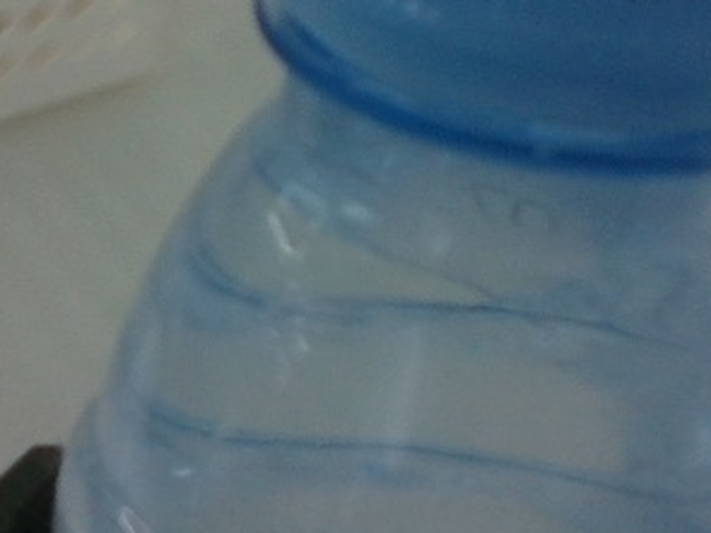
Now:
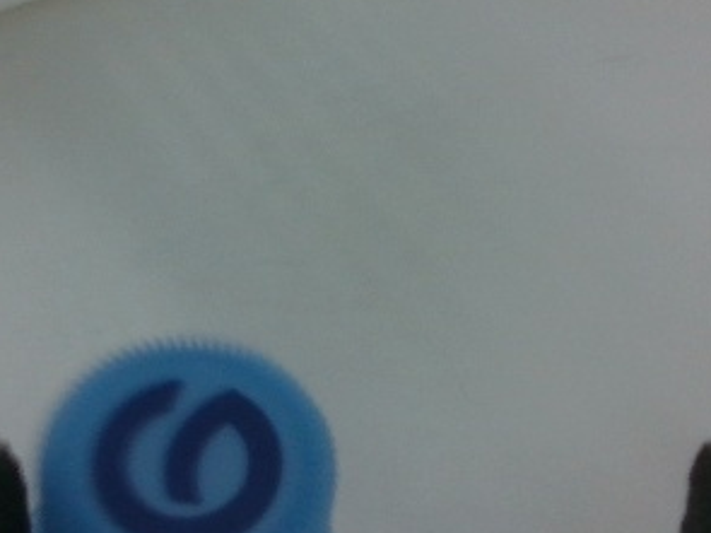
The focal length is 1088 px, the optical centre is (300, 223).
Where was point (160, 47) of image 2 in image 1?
[19, 216]
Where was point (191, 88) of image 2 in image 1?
[47, 262]
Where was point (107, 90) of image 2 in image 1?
out of view
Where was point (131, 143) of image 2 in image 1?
out of view
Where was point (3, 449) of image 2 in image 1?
on the gripper
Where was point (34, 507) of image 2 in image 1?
on the gripper
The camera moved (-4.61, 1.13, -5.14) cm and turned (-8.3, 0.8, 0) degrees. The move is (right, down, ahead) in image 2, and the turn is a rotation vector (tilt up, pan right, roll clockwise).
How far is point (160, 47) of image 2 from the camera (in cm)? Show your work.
Match in image 1: (19, 216)
Lens distortion: small
Without the rotation = (19, 216) rotated by (8.3, -0.8, 0) degrees = (-1, 57)
Disparity in x = -1 - 160 = -161 px
Pixels from centre = -1 - 300 = -301 px
Depth = (focal length · move right - pixels from centre · move ahead) / disparity = (1088 · (-4.61) - (-301) · (-5.14)) / (-161) = (-5015.68 - 1547.14) / (-161) = -6562.82 / (-161) = 40.8 cm
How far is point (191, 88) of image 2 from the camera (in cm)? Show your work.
Match in image 1: (47, 262)
Lens distortion: small
Without the rotation = (47, 262) rotated by (8.3, -0.8, 0) degrees = (30, 104)
Disparity in x = 30 - 191 = -161 px
Pixels from centre = 30 - 300 = -270 px
Depth = (focal length · move right - pixels from centre · move ahead) / disparity = (1088 · (-4.61) - (-270) · (-5.14)) / (-161) = (-5015.68 - 1387.8) / (-161) = -6403.48 / (-161) = 39.8 cm
